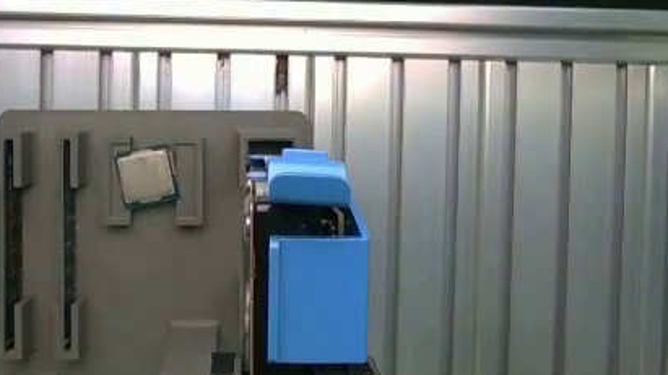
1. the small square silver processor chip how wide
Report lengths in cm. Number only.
3.6
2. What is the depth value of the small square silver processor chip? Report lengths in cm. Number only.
41.7
